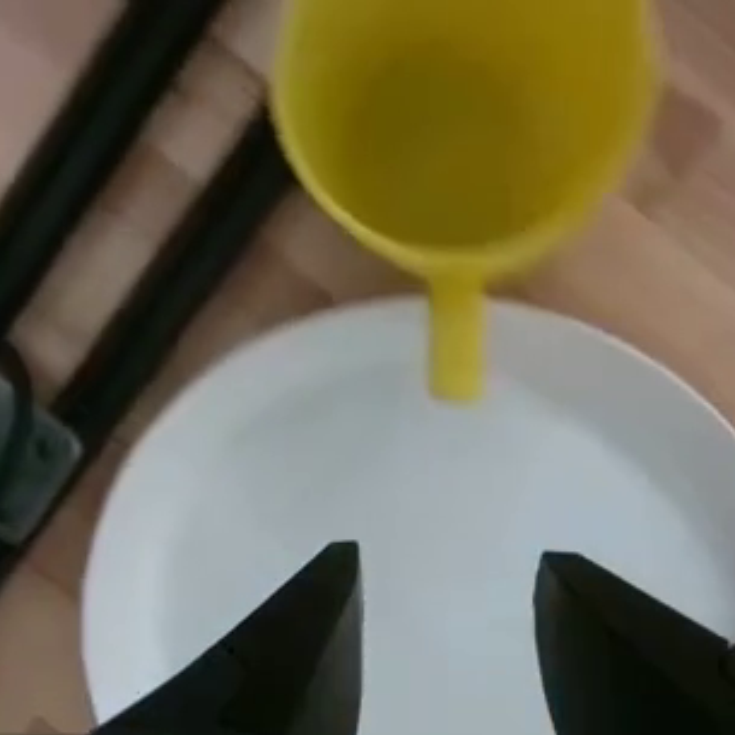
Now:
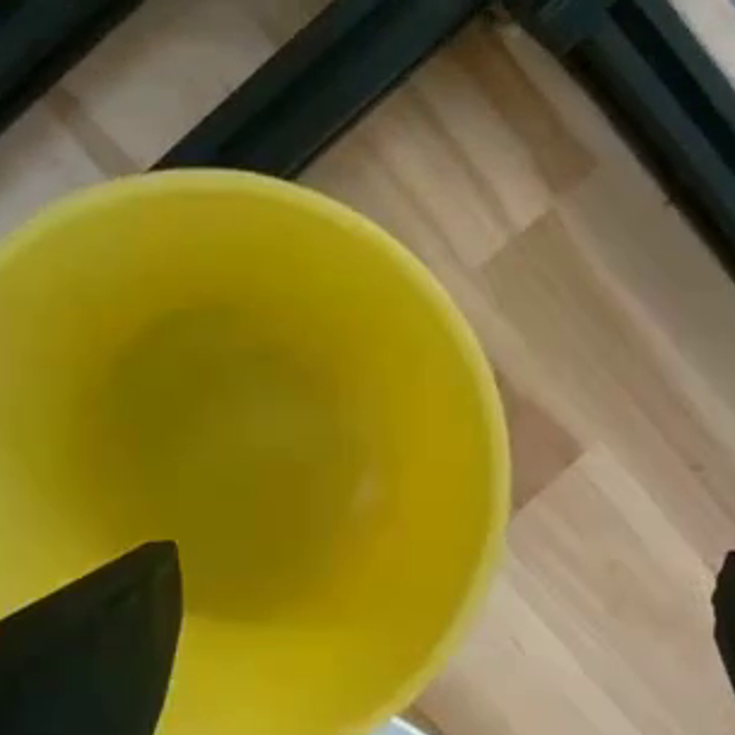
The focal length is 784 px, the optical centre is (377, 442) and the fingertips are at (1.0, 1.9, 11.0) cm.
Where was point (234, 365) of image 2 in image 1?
[446, 88]
